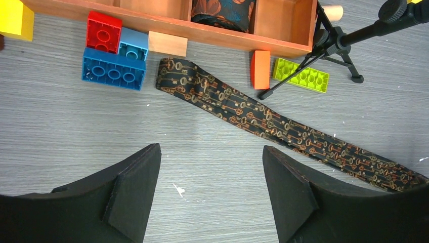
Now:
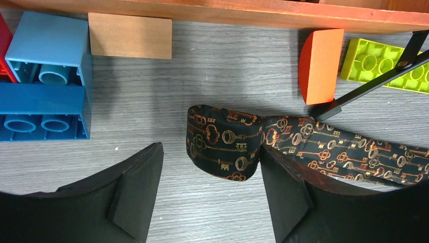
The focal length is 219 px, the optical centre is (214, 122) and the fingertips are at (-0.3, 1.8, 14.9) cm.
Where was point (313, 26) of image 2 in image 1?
[255, 48]
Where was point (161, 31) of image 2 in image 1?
[182, 43]
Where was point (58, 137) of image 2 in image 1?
[125, 86]
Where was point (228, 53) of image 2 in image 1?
[213, 59]
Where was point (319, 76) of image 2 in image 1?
[260, 73]
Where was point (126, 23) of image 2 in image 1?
[165, 37]
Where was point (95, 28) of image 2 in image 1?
[151, 38]
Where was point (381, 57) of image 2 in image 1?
[291, 69]
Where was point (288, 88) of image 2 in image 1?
[245, 81]
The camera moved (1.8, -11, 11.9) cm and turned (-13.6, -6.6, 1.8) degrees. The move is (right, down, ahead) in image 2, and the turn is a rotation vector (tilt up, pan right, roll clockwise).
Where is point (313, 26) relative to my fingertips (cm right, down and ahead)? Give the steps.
Same point in image 1: (255, 48)
Lens distortion: small
Corrected for the turn = (255, 48) rotated by (13.6, 6.6, -1.8) degrees = (285, -22)
Shift in y = -22 - 26 = -48 px
Pixels from centre = -22 - 122 = -144 px
Depth = (focal length * move down - pixels from centre * move ahead) / shift = (219 * (-11) - (-144) * 11.9) / (-48) = (-2409 - (-1713.6)) / (-48) = -695.4 / (-48) = 14.5 cm
Right of the camera = (x - centre x) * depth / focal length = (313 - 214) * 14.5 / 219 = 6.6 cm
Down from the camera = (y - centre y) * depth / focal length = (26 - 122) * 14.5 / 219 = -6.4 cm
From the fingertips = (right, down, depth) - fingertips = (6.6, -6.4, 14.5) - (-0.3, 1.8, 14.9) = (6.9, -8.2, -0.4) cm
If I closed now, would that point be between the fingertips? no
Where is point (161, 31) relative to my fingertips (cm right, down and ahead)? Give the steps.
Same point in image 1: (182, 43)
Lens distortion: small
Corrected for the turn = (182, 43) rotated by (13.6, 6.6, -1.8) degrees = (202, -20)
Shift in y = -20 - 31 = -51 px
Pixels from centre = -20 - 122 = -142 px
Depth = (focal length * move down - pixels from centre * move ahead) / shift = (219 * (-11) - (-142) * 11.9) / (-51) = (-2409 - (-1689.8)) / (-51) = -719.2 / (-51) = 14.1 cm
Right of the camera = (x - centre x) * depth / focal length = (161 - 214) * 14.1 / 219 = -3.4 cm
Down from the camera = (y - centre y) * depth / focal length = (31 - 122) * 14.1 / 219 = -5.9 cm
From the fingertips = (right, down, depth) - fingertips = (-3.4, -5.9, 14.1) - (-0.3, 1.8, 14.9) = (-3.1, -7.7, -0.8) cm
If I closed now, would that point be between the fingertips? no
